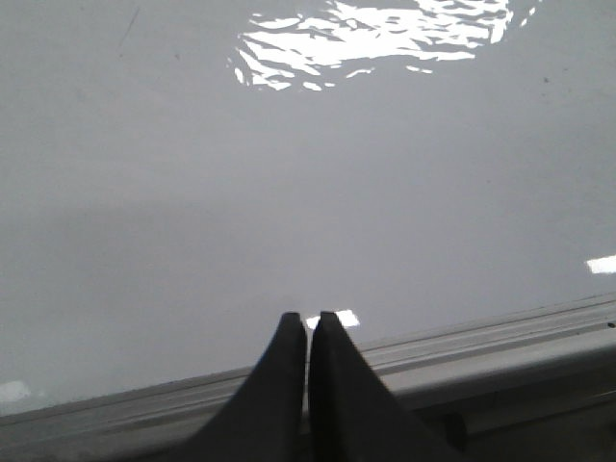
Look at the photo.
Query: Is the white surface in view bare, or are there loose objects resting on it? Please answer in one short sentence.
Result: The white surface is bare.
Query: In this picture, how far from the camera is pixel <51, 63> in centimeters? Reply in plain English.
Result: From the lens, pixel <51, 63> is about 16.2 cm away.
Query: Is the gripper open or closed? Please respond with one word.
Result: Closed
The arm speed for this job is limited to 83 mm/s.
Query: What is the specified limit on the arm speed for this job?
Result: 83 mm/s
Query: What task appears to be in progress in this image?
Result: Unclear; no manipulation is evident
